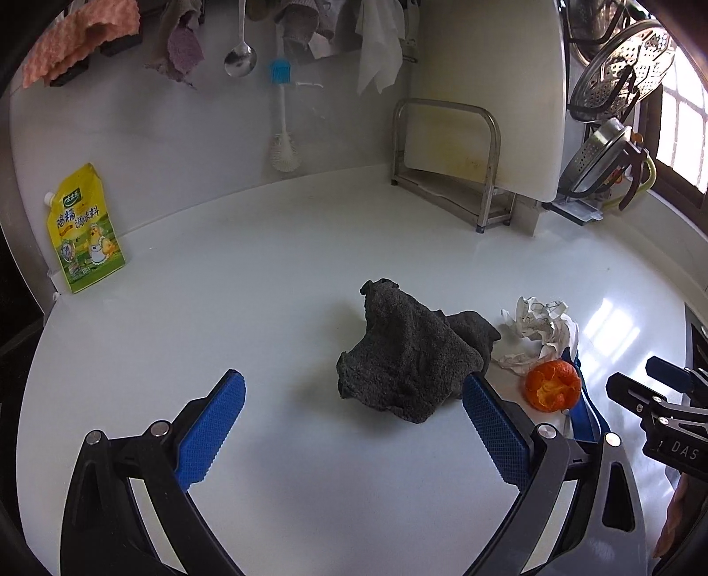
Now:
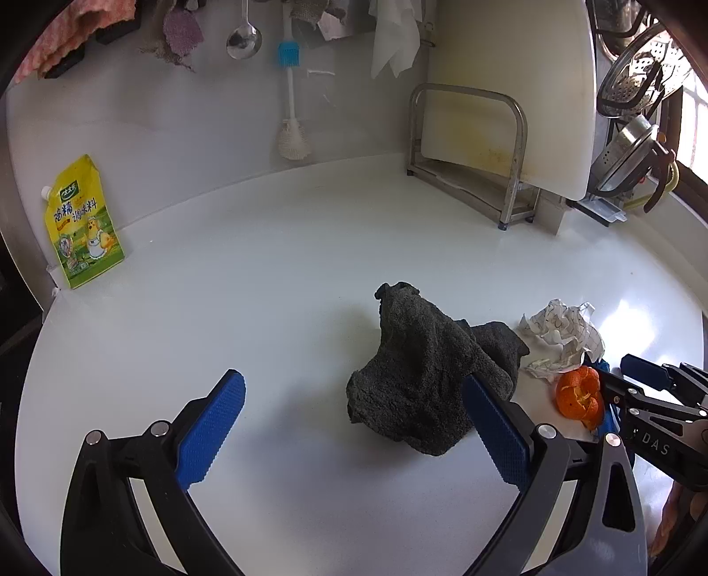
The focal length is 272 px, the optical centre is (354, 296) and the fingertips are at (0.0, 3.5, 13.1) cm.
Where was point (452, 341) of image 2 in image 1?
[428, 326]
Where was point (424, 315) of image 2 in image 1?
[402, 304]
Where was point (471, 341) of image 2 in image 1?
[444, 325]
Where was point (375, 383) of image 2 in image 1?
[361, 363]
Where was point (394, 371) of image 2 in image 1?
[377, 353]
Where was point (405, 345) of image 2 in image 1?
[386, 330]
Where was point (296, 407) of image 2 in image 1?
[292, 395]
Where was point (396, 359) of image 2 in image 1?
[379, 342]
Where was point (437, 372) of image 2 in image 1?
[415, 352]
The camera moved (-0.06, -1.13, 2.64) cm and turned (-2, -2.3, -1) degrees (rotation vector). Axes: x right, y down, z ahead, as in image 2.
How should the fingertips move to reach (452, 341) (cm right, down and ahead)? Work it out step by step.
Same point in image 1: (428, 326)
Lens distortion: too large to triangulate
Depth ≈ 13.6 cm
Right of the camera ≈ 5.2 cm
Down from the camera ≈ 2.4 cm
From the fingertips = (right, down, depth) - fingertips = (5.2, 2.4, 13.6) - (0.0, 3.5, 13.1) = (5.2, -1.1, 0.5) cm
If I closed now, would that point be between the fingertips? no
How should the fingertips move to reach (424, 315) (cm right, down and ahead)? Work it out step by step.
Same point in image 1: (402, 304)
Lens distortion: small
Corrected for the turn = (402, 304) rotated by (2, 2.3, 1) degrees = (413, 295)
Parallax in y = 295 - 315 = -20 px
Pixels from centre = 295 - 296 = -1 px
Depth = (focal length × move down - pixels from centre × move ahead) / parallax = (272 × (-1.13) - (-1) × 2.64) / (-20) = (-307.36 - (-2.64)) / (-20) = -304.72 / (-20) = 15.2 cm
Right of the camera = (x - centre x) × depth / focal length = (424 - 354) × 15.2 / 272 = 3.9 cm
Down from the camera = (y - centre y) × depth / focal length = (315 - 296) × 15.2 / 272 = 1.1 cm
From the fingertips = (right, down, depth) - fingertips = (3.9, 1.1, 15.2) - (0.0, 3.5, 13.1) = (3.9, -2.4, 2.1) cm
If I closed now, would that point be between the fingertips? no
